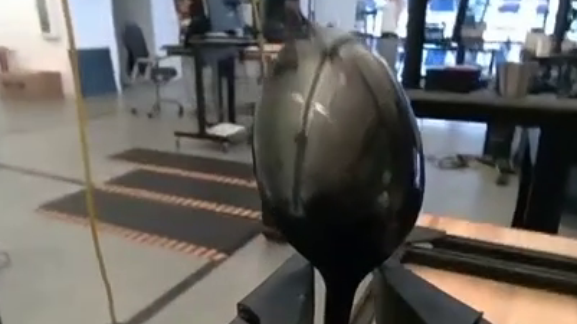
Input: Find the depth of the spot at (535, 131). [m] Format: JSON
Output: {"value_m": 1.04}
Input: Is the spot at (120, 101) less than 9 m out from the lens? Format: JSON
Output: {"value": true}
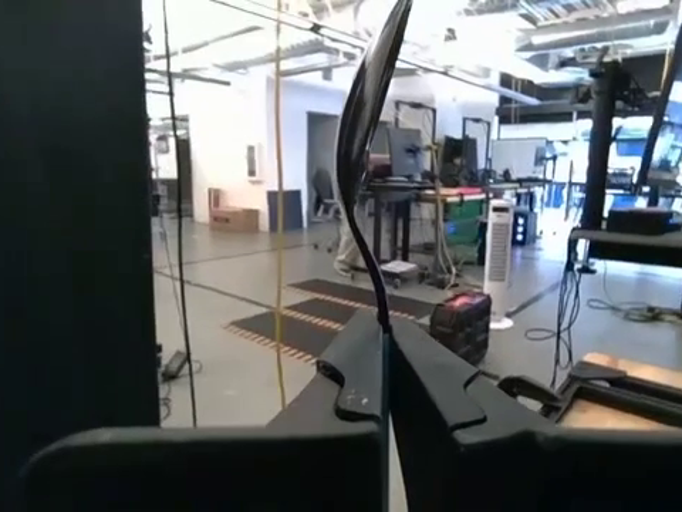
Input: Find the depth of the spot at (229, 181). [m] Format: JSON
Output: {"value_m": 5.71}
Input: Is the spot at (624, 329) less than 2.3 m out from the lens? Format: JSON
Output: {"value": false}
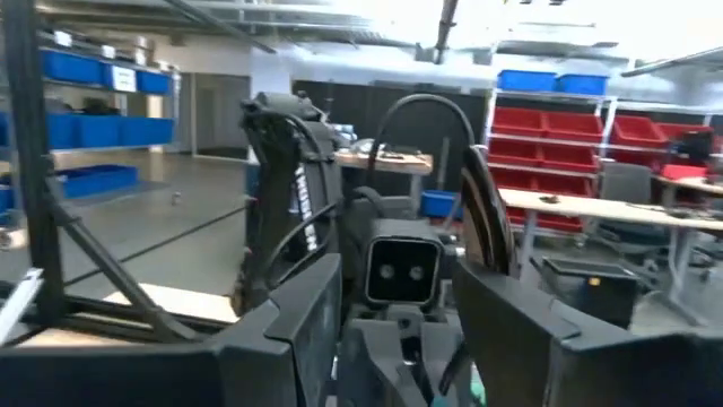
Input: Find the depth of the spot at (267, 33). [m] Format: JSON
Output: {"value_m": 5.37}
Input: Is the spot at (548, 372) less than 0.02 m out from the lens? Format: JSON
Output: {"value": false}
